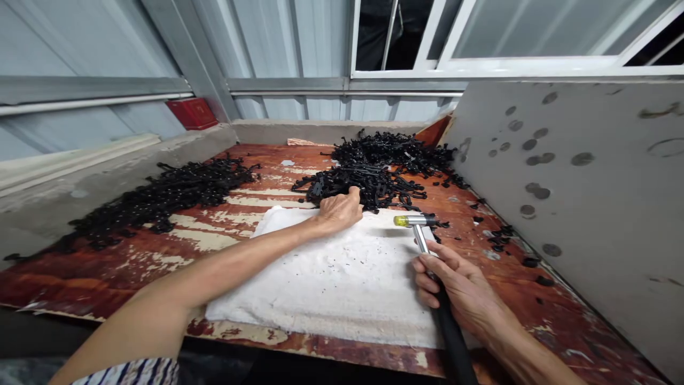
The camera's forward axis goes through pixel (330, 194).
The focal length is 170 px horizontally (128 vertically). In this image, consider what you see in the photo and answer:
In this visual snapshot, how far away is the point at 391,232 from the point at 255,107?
37.67 inches

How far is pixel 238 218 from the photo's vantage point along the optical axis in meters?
0.39

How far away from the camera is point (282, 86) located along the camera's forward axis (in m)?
0.72

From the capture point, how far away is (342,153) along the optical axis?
60.3cm

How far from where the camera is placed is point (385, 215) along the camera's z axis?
14.20 inches

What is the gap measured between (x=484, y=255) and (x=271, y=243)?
37.2 cm

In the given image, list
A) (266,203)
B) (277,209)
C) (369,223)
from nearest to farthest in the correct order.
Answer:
(369,223)
(277,209)
(266,203)

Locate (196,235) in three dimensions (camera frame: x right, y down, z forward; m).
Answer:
(-0.282, 0.116, 0.351)

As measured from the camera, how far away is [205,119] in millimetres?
695

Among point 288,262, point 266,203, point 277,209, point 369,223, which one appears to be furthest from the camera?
point 266,203

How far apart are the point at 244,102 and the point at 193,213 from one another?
2.488ft

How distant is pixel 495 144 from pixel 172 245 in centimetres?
78.3

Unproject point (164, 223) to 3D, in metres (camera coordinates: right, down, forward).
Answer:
(-0.364, 0.085, 0.364)

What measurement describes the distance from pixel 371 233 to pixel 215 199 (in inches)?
15.73

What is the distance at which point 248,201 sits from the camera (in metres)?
0.44

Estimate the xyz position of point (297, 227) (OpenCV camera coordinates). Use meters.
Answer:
(-0.050, 0.067, 0.251)

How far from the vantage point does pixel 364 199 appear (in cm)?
36.5

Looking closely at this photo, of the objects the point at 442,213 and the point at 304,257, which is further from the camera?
the point at 442,213

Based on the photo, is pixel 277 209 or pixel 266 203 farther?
pixel 266 203

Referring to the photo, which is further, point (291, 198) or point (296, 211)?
point (291, 198)

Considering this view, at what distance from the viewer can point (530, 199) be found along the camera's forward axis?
1.051 ft

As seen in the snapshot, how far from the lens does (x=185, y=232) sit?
358mm

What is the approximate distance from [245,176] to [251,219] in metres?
0.23
